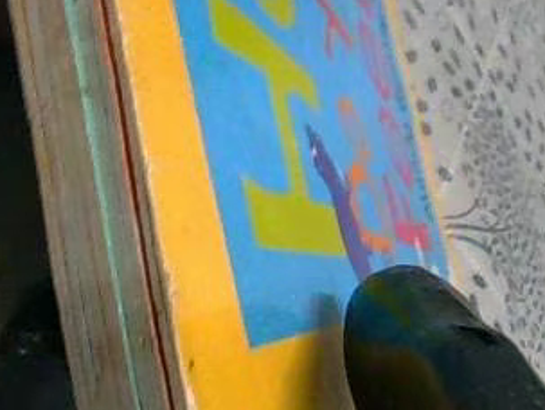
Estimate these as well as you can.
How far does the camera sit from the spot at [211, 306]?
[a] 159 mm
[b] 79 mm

b

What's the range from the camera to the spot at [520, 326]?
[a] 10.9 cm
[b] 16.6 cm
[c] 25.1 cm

c

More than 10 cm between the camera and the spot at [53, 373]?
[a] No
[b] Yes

a

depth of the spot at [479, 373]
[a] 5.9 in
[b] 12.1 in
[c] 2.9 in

c

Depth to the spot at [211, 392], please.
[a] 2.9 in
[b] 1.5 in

a

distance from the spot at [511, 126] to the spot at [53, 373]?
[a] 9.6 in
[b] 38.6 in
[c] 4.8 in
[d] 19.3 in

a

